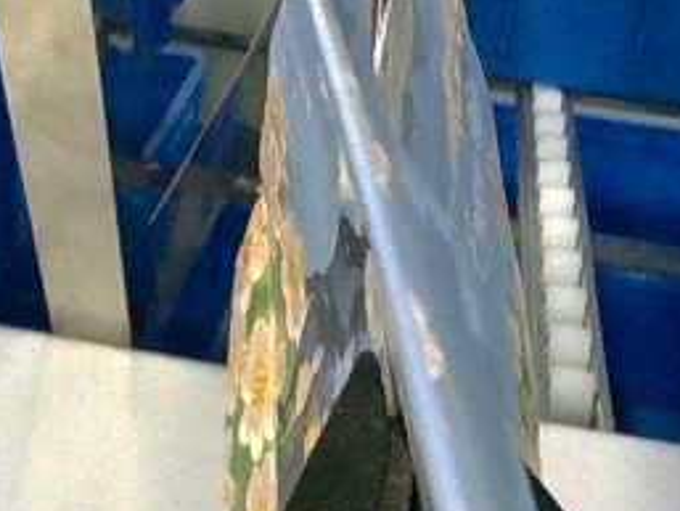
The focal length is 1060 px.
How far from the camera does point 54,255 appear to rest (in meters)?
0.421

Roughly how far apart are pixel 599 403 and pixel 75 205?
0.275 meters

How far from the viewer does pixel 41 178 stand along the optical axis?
1.277 ft

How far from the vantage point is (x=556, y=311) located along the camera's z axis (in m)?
0.589

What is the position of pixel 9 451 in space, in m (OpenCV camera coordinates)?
(-0.132, 0.078, 0.429)

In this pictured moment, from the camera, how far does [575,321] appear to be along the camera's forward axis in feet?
1.912

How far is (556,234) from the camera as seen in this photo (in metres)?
0.649

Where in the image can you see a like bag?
(366, 173)

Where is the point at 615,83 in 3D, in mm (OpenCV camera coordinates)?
(201, -127, 781)

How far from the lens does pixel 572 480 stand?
437 mm

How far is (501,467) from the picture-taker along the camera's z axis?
8.1 centimetres

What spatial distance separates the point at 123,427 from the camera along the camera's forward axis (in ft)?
1.441
